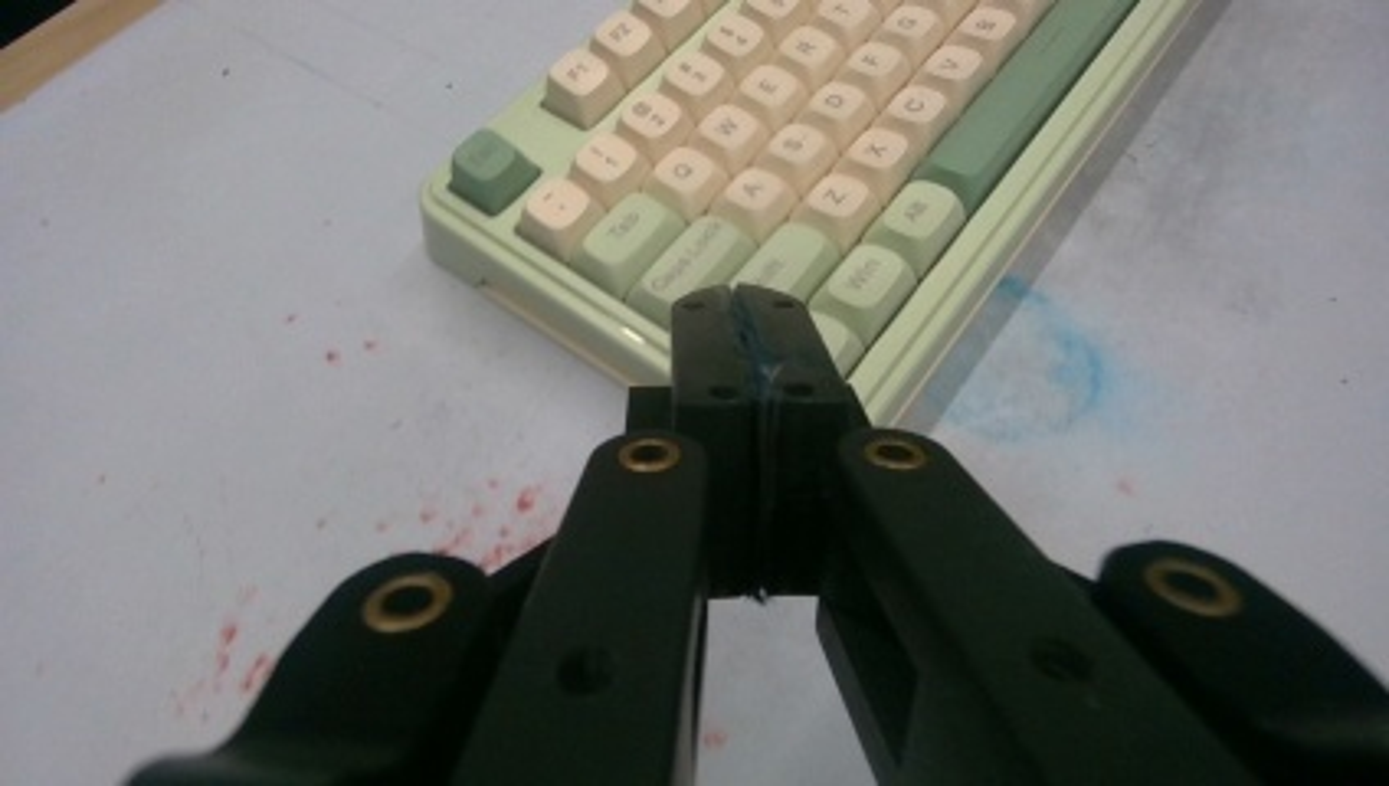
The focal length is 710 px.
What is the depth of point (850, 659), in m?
0.079
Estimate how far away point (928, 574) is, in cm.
6.1
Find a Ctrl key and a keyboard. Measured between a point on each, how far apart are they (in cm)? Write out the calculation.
Ctrl key: pixel (493, 171), depth ~ 18.8 cm
Keyboard: pixel (817, 149), depth ~ 18.5 cm
Gap in the image plane ~ 8.5 cm
Depth gap = 18.8 - 18.5 = 0.3 cm
Total distance = sqrt(gap in the image plane**2 + depth gap**2) = sqrt(8.5**2 + 0.3**2) = 8.5 cm
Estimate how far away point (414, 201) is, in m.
0.241
